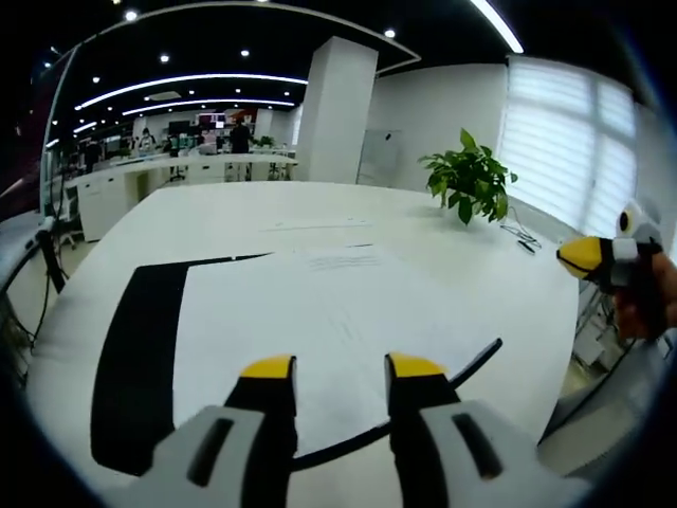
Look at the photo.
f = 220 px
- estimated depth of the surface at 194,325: 19.9cm
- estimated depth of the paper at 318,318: 24.3cm
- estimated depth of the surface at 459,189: 71.7cm
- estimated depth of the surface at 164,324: 18.7cm
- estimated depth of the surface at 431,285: 33.5cm
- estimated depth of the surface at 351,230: 53.4cm
